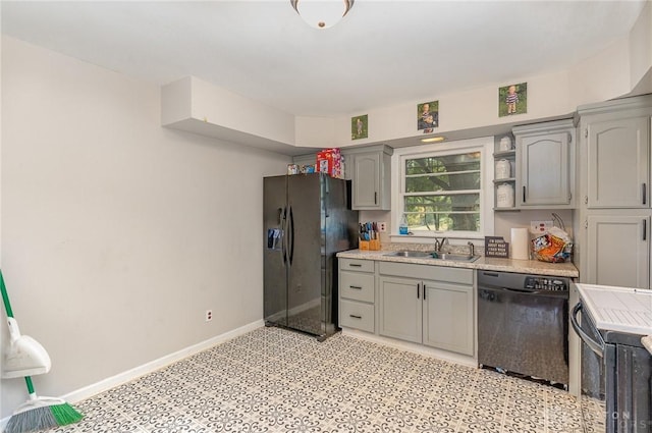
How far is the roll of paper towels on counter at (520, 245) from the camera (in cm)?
287.5
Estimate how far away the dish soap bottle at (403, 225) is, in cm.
372.1
